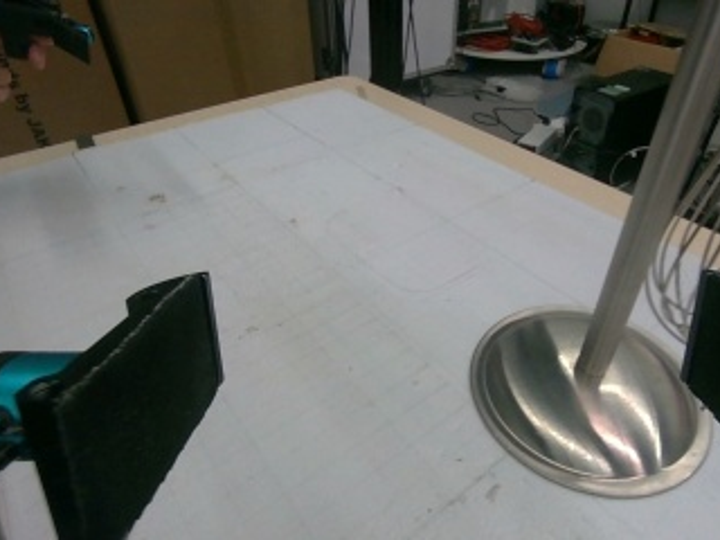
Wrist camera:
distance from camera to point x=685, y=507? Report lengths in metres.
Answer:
0.239 m
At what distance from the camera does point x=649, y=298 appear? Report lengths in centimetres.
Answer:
36.3 cm
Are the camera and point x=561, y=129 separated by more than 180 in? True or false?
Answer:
false
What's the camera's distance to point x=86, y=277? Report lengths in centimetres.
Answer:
42.7 cm
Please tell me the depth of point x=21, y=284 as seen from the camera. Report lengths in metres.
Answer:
0.425 m
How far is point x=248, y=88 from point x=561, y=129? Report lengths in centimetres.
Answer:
131.3 cm
